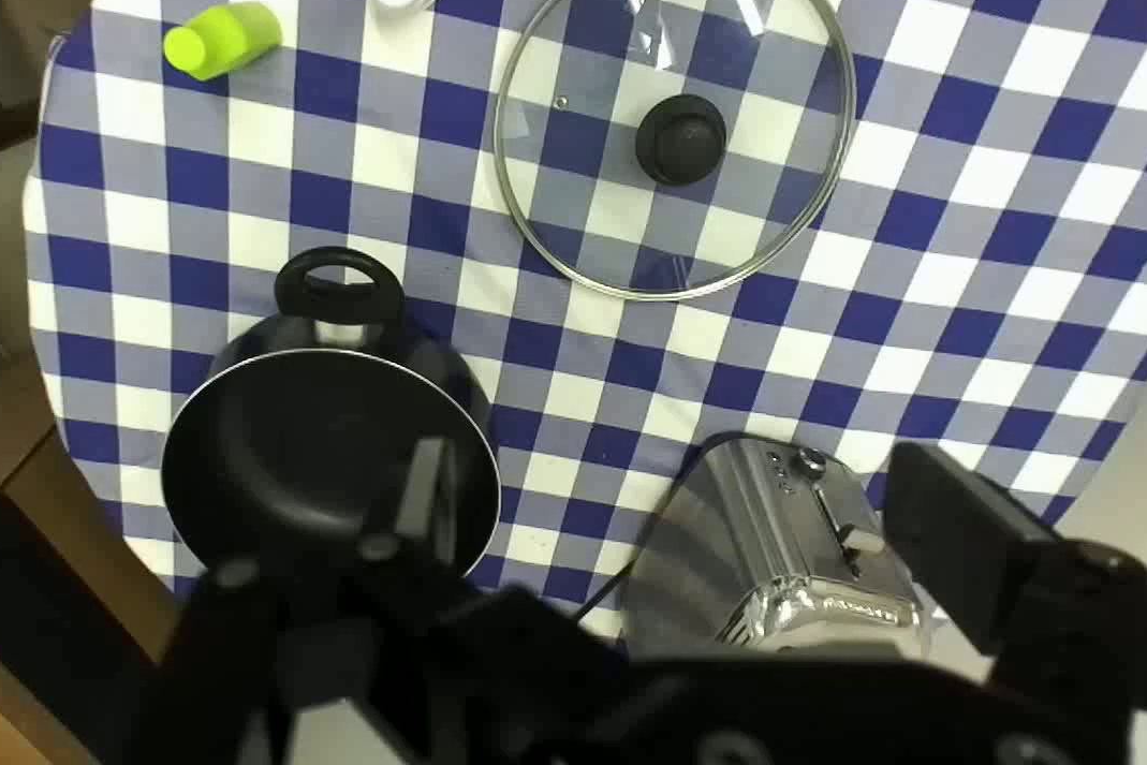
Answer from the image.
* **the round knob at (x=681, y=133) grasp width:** 58 millimetres
